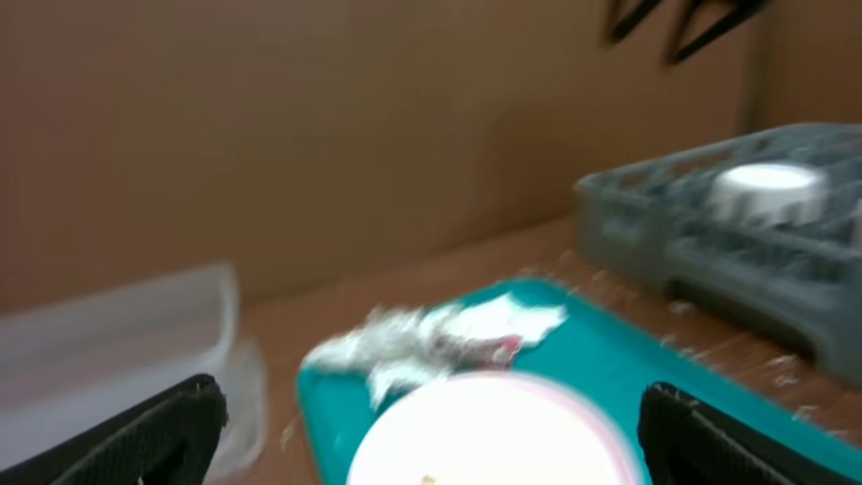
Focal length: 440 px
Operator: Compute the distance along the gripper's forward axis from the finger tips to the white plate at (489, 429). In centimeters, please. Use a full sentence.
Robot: Looking down the gripper's axis, the fingertips are behind the white plate at (489, 429) by 17 centimeters.
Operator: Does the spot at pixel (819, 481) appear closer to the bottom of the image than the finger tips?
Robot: Yes.
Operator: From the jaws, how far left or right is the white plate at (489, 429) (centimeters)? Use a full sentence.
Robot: To line the gripper up with the white plate at (489, 429), it needs to move 4 centimeters right.
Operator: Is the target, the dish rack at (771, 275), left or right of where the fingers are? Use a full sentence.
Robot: From the hand's current position, the dish rack at (771, 275) is to the right.
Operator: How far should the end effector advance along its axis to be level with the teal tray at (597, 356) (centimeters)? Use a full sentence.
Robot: The forward offset of the teal tray at (597, 356) from the gripper's fingertips along the gripper's pointing direction is 25 centimeters.
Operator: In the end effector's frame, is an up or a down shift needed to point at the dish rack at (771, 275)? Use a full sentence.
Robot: In the gripper's frame, the vertical direction toward the dish rack at (771, 275) is down.
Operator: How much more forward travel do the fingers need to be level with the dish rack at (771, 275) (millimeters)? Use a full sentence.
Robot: Depth-wise, along the approach, the dish rack at (771, 275) lies in front of the fingers by 265 millimeters.
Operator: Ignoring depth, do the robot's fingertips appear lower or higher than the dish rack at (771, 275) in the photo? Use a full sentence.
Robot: The robot's fingertips are lower in the photo.
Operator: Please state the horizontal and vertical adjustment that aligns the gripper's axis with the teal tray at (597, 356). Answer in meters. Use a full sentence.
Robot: To center the teal tray at (597, 356) on the tool axis, the gripper moves 0.15 meters right and 0.20 meters down.
